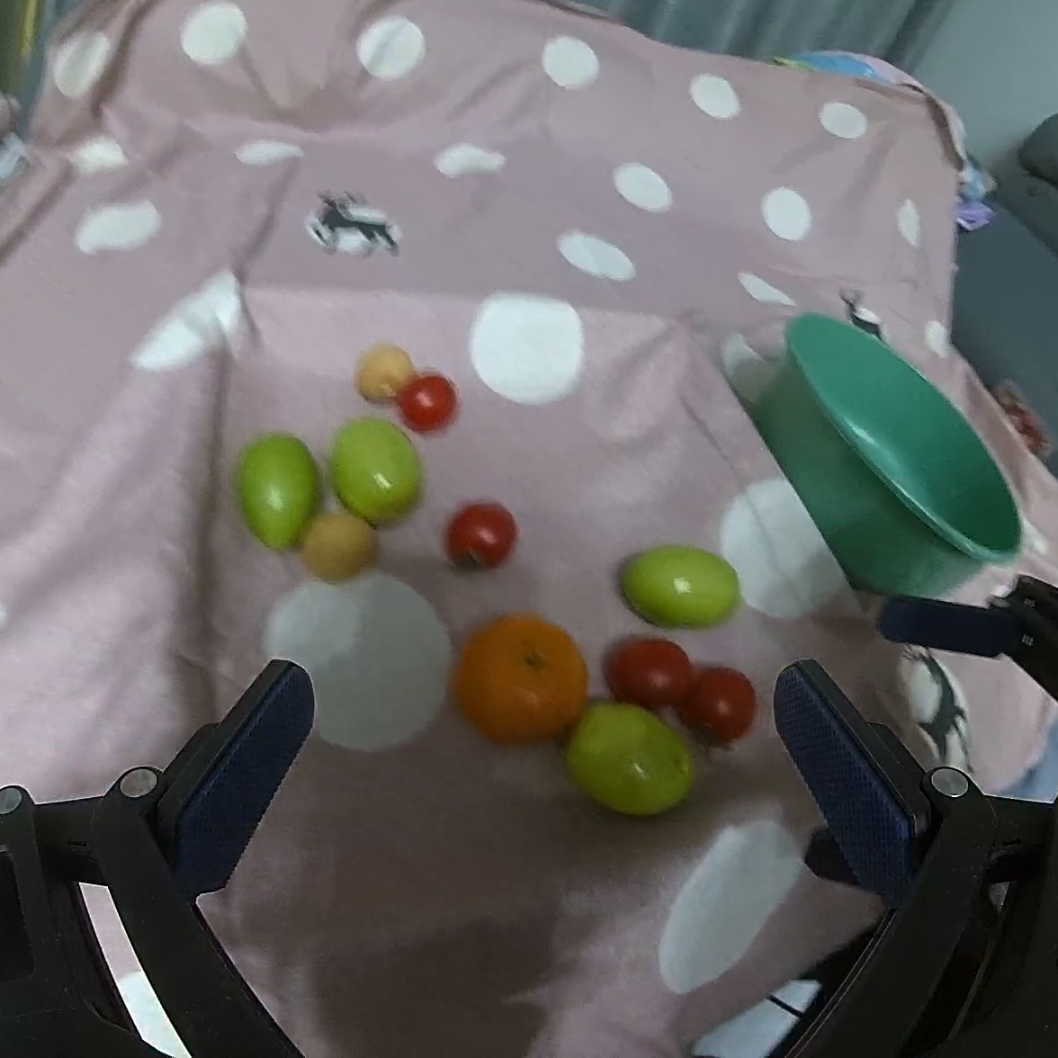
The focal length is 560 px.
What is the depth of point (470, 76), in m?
0.46
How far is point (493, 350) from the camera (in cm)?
29.7
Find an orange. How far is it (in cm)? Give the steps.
Location: (517, 685)
Edge pixels: (453, 679), (587, 679)
Span in the image = 587 - 453 = 134 px
True span: about 4.3 cm
Distance from the camera = focal length * true span / span in the image = 560 * 4.3 / 134 = 18.0 cm
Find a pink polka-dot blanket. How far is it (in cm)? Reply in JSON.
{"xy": [278, 170], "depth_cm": 38.0}
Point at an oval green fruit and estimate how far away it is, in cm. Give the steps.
Location: (667, 585)
Edge pixels: (680, 546), (680, 627)
Span in the image = 627 - 546 = 81 px
True span: about 3.3 cm
Distance from the camera = focal length * true span / span in the image = 560 * 3.3 / 81 = 22.8 cm
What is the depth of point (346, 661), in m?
0.18
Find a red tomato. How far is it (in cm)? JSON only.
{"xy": [648, 674], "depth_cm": 19.5}
